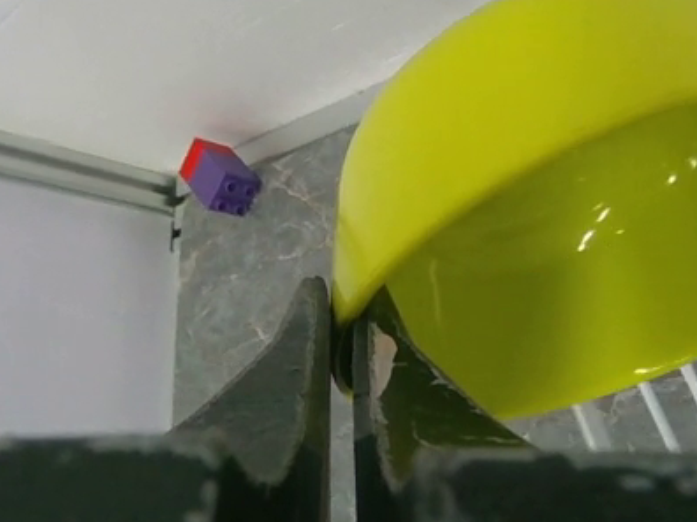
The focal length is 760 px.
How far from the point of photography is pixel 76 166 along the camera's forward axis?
622 mm

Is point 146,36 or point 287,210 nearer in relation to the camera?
point 146,36

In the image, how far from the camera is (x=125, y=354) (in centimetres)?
65.3

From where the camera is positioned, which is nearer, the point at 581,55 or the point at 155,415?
the point at 581,55

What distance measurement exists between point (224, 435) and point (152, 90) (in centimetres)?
46.7

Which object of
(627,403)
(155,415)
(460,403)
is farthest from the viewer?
(155,415)

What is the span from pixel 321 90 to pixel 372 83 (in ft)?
0.12

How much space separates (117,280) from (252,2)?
330 millimetres

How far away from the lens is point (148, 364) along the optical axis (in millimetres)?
667

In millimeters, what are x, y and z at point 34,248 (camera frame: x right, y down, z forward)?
(-251, -11, 611)

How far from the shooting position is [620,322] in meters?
0.19

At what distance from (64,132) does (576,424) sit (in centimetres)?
43.2

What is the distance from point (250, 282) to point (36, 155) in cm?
21.2

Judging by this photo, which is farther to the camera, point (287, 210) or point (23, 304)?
point (23, 304)

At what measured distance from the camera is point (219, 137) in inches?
23.11

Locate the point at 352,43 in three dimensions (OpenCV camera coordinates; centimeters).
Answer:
(0.3, -13.1, 44.9)

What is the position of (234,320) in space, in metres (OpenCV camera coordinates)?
(-0.081, 0.042, 0.551)

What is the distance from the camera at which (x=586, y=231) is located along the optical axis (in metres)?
0.19

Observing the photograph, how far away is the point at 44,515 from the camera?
33 mm

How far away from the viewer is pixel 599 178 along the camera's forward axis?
183 mm

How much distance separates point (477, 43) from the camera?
0.12 meters

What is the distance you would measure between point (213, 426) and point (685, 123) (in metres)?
0.14

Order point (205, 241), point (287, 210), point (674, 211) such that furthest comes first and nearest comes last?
point (205, 241), point (287, 210), point (674, 211)
